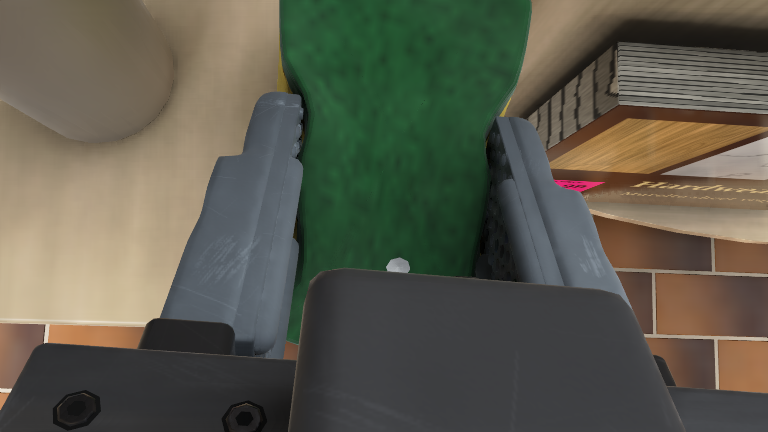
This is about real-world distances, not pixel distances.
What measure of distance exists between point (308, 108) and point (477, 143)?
0.041 meters

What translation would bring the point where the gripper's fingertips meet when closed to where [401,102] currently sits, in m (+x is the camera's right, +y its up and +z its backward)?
(0.002, 0.011, 0.009)

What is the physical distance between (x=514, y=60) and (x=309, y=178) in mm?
58

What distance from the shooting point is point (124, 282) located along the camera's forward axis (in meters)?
0.177

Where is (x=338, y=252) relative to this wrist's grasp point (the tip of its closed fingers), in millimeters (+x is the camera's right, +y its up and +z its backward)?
(-13, -25, 16)

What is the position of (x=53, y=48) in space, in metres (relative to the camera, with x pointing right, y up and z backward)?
(-0.066, 0.033, -0.122)

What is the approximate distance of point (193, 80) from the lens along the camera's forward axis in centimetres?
18.6

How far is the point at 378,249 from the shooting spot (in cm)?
14.4

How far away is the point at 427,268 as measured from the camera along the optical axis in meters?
0.144

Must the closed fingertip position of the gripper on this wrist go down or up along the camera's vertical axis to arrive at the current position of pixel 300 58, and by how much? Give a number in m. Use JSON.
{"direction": "up", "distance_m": 0.021}

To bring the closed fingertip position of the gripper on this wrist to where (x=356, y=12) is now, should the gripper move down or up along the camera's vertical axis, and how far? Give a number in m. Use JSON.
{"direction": "up", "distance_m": 0.033}

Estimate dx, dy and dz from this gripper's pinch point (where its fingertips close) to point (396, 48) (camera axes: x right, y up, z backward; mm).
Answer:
(1, 25, 7)

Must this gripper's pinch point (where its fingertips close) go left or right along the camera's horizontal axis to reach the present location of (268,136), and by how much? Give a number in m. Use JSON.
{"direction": "left", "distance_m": 0.027}

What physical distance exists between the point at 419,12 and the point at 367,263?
64mm

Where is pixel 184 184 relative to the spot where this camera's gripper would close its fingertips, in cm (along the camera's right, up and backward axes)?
(-6.2, -0.7, -2.5)

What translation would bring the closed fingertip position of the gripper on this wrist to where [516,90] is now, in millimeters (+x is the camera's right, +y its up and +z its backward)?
(135, 114, -476)

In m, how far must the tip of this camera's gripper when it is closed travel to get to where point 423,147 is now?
0.012

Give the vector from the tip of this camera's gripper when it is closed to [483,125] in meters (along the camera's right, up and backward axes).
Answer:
(0.022, 0.005, 0.011)

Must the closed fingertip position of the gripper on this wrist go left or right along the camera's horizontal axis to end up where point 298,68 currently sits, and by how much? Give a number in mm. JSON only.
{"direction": "left", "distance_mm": 22}

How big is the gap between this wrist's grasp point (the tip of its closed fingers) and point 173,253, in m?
0.073
